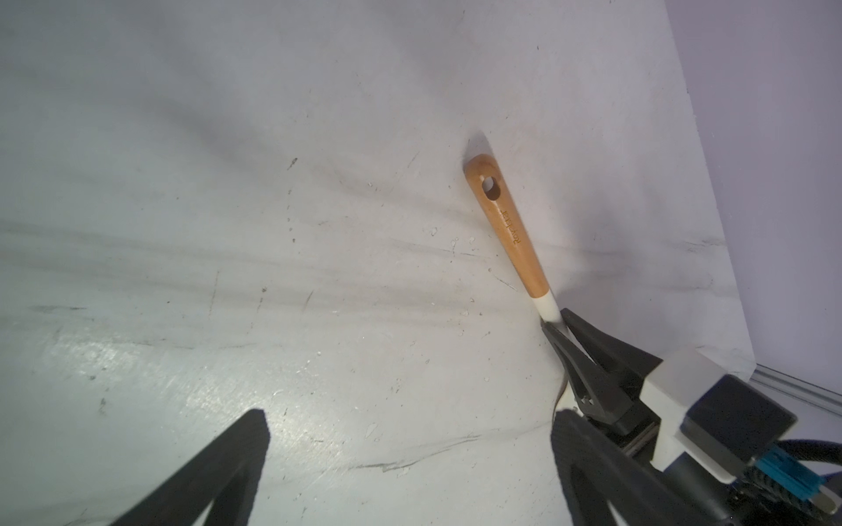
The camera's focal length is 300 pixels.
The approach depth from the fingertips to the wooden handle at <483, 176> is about 0.135 meters.
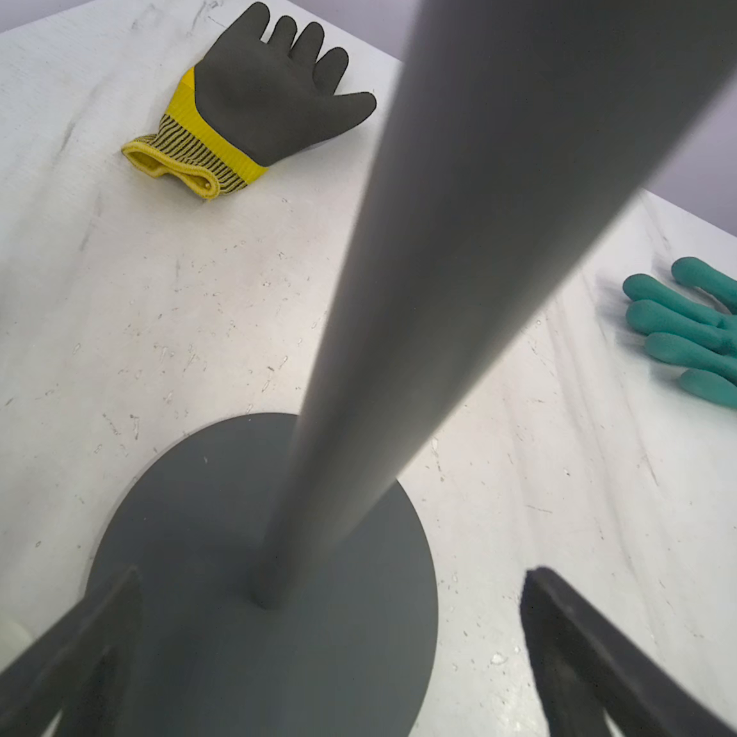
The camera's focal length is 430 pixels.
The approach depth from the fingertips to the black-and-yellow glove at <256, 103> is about 0.286 meters.
